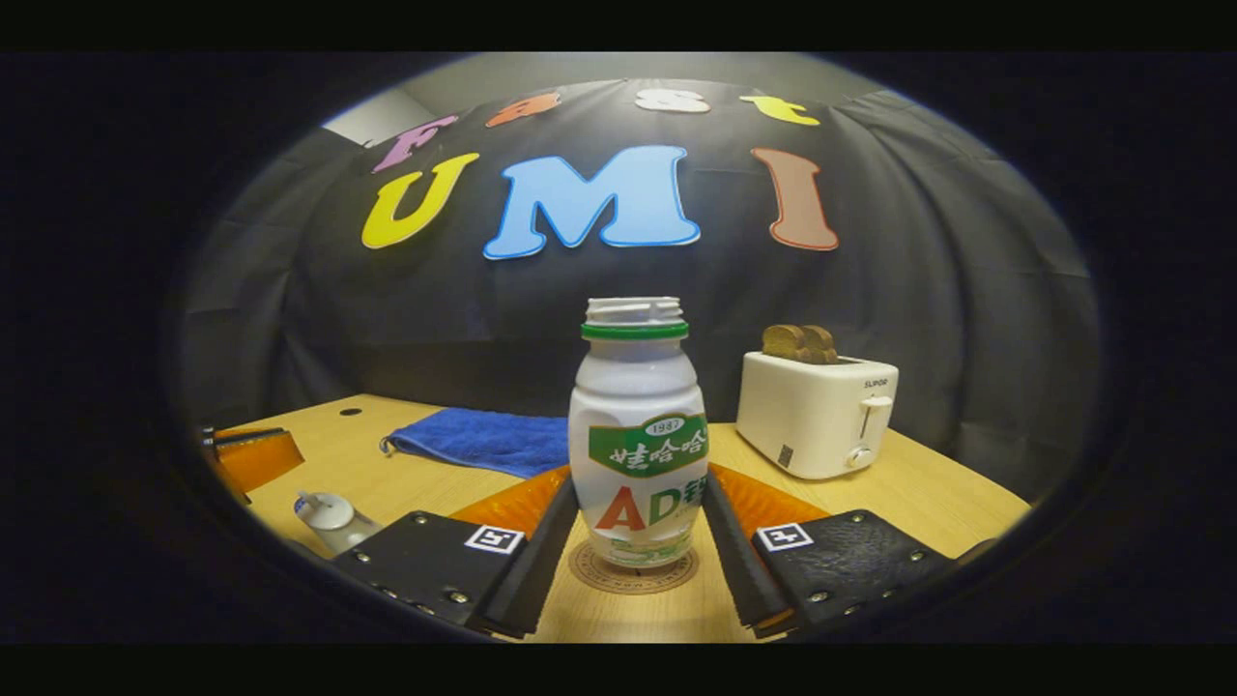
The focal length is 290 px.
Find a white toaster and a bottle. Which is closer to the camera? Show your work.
White toaster: pixel (817, 414), depth ≈ 24.1 cm
Bottle: pixel (638, 435), depth ≈ 9.9 cm
Depths: 9.9 < 24.1
Closer: bottle
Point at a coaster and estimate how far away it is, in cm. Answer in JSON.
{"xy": [633, 572], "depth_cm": 14.5}
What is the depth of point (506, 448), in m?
0.300
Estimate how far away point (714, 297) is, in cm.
41.3
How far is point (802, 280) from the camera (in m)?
0.387
